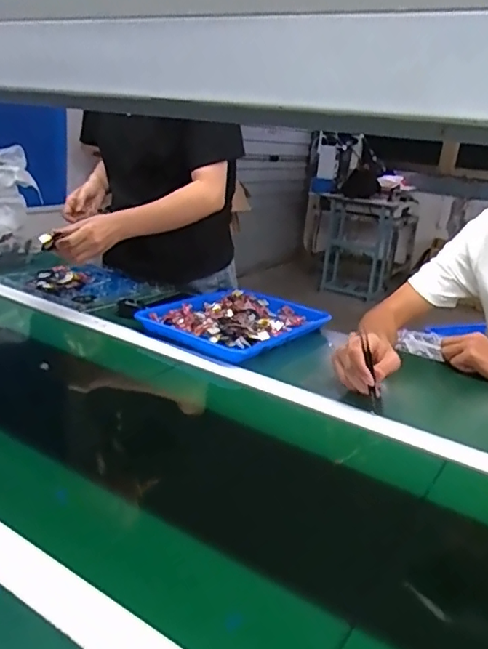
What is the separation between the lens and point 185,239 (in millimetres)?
1139

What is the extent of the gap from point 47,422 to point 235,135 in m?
0.875

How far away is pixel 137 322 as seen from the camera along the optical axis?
967 millimetres

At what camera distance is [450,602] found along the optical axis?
0.955 meters

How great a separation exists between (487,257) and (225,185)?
50.9 cm

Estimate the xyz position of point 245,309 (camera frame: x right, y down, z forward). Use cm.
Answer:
(0.3, -2.9, 103.4)

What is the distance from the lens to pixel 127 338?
0.917 metres

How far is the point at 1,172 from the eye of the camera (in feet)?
4.414

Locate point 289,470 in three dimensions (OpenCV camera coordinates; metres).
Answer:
(0.121, 0.386, 1.458)

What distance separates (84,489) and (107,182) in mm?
873

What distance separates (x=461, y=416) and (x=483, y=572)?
273 millimetres

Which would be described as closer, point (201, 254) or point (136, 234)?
point (136, 234)

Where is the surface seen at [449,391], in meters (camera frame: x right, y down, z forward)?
(0.345, 0.113, 0.932)

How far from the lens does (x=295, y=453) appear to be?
4.702ft

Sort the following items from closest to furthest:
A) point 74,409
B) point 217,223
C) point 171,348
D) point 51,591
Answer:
point 51,591 → point 171,348 → point 217,223 → point 74,409

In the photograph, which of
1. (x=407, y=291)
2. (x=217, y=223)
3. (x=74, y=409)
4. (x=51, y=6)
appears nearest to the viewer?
(x=51, y=6)

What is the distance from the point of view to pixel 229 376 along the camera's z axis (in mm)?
832

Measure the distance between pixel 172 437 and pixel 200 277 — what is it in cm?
48.1

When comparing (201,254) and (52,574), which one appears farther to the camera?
(201,254)

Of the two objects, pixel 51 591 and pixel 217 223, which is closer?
pixel 51 591

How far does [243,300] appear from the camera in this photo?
42.11 inches

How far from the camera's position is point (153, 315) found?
37.49 inches

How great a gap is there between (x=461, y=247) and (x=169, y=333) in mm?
538
